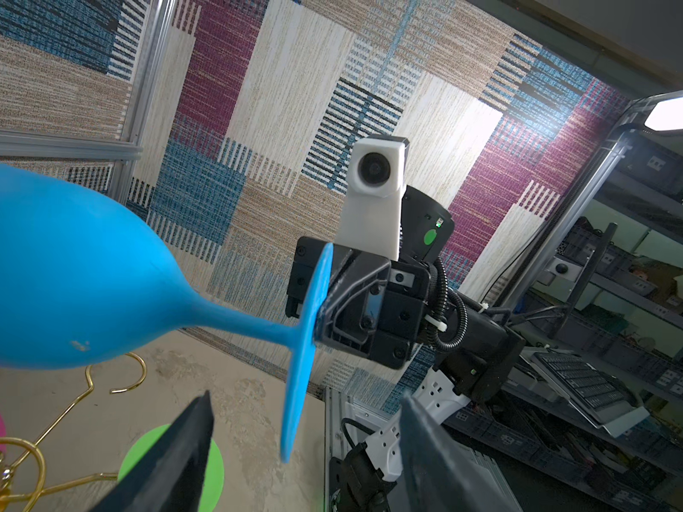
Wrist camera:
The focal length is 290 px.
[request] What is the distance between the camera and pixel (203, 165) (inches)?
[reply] Around 26.8 inches
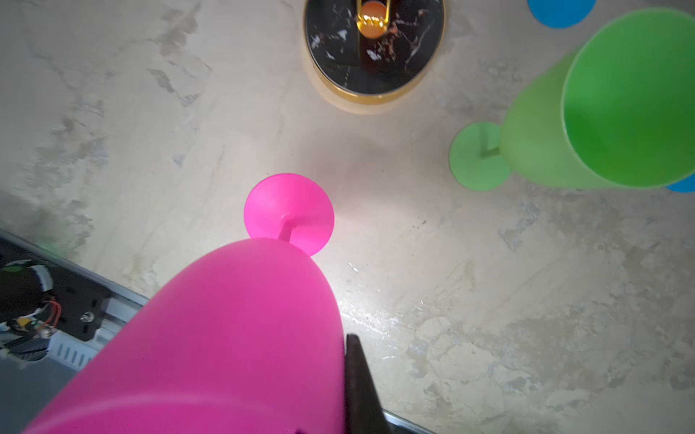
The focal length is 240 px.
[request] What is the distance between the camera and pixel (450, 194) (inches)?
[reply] Around 11.5 inches
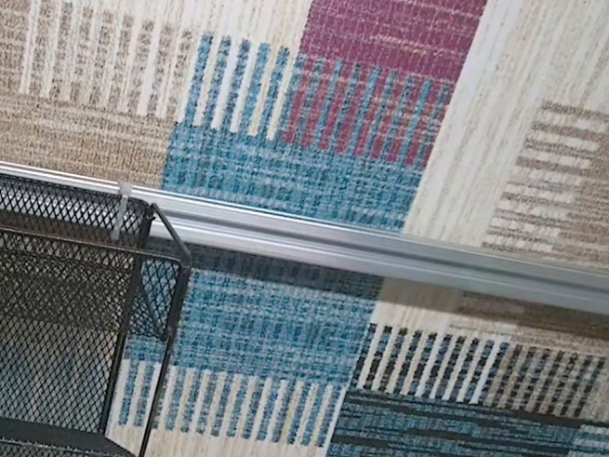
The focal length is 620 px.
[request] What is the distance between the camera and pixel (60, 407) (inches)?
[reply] Around 19.7 inches
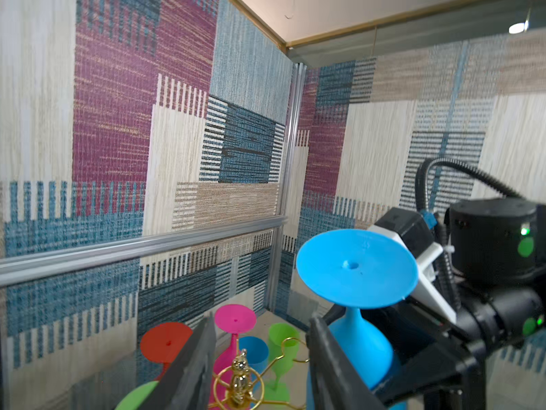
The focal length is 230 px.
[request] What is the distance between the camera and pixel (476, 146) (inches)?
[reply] Around 24.3 inches
